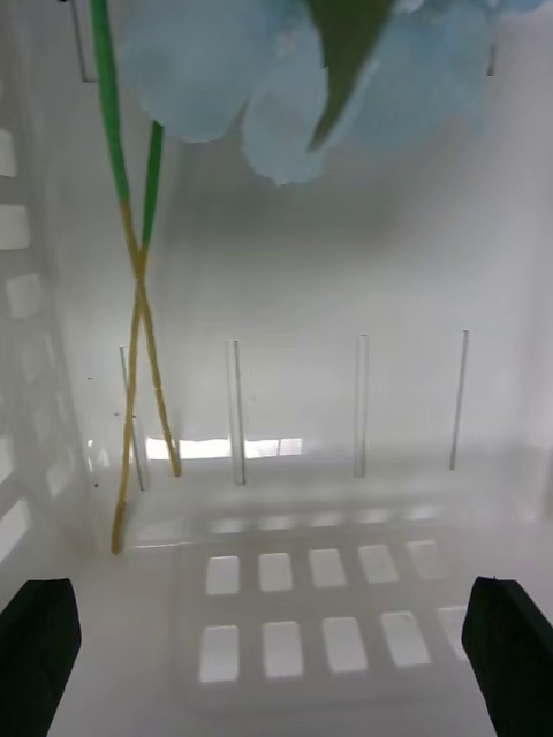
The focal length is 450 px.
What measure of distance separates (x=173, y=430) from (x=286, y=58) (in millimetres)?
166

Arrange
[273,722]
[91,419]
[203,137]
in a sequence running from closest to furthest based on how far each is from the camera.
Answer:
[203,137], [273,722], [91,419]

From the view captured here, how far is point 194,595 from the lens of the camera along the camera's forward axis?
213 mm

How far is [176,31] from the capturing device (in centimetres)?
9.7

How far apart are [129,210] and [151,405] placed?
0.090 metres

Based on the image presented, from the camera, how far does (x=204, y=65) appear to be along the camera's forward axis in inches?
3.98

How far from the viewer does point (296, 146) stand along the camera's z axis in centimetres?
11.9

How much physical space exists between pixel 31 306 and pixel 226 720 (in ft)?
0.565

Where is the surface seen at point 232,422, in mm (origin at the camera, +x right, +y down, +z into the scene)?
(-21, 26, 223)

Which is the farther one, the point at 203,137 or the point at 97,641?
the point at 97,641

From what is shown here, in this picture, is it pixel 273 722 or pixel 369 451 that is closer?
pixel 273 722

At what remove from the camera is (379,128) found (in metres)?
0.181

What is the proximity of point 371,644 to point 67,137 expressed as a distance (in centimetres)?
24.2

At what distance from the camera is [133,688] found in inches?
6.69

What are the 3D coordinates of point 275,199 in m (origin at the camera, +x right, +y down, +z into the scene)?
(0.001, -0.072, 0.192)

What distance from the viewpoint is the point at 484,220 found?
0.656ft

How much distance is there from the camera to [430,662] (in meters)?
0.175

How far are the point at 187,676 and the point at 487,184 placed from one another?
239 millimetres

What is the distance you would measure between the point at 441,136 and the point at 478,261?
0.057 m

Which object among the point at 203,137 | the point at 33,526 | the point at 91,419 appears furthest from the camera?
the point at 91,419

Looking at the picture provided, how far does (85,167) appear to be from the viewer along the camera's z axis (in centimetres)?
18.5

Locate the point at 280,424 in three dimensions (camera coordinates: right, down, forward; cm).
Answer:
(0.3, 2.8, 22.5)

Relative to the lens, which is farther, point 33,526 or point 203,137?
point 33,526
